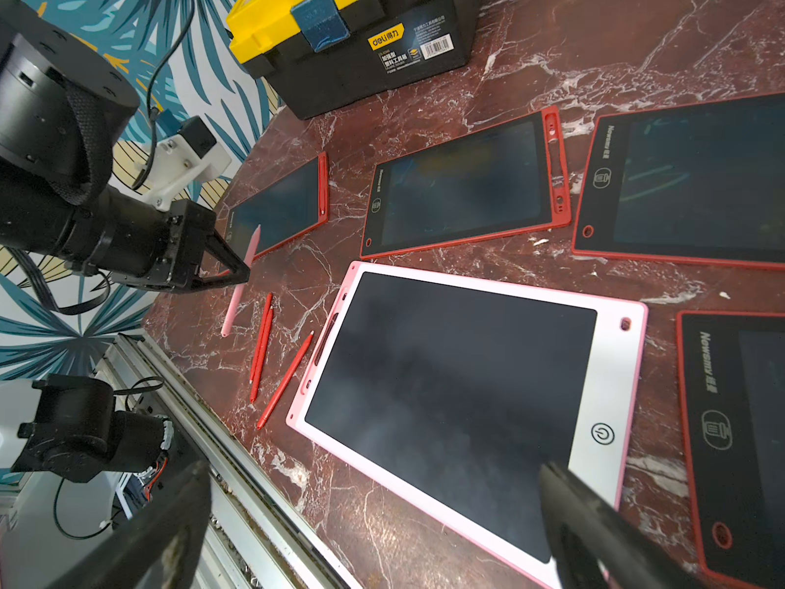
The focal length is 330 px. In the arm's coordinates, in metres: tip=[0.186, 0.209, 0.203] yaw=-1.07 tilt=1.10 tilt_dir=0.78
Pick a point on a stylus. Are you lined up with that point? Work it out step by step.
Stylus: pixel (236, 301)
Where the gripper would land, going straight down: (499, 501)
Error right in the image ≈ -0.287 m
Error up in the image ≈ 0.212 m
Image right, in the arm's axes = (cos(yaw), sin(yaw)) = (cos(-1.07), sin(-1.07)) = (0.480, -0.877)
Image up, in the arm's axes = (-sin(yaw), cos(yaw)) = (0.877, 0.480)
Move = error right · image right + error up · image up = -0.287 · (0.480, -0.877) + 0.212 · (0.877, 0.480) = (0.048, 0.353) m
New position = tip + move = (0.186, 0.209) + (0.048, 0.353) = (0.234, 0.562) m
Distance to move = √(0.048² + 0.353²) = 0.356 m
Lined up (within 0.02 m)? 0.356 ≥ 0.02, so no
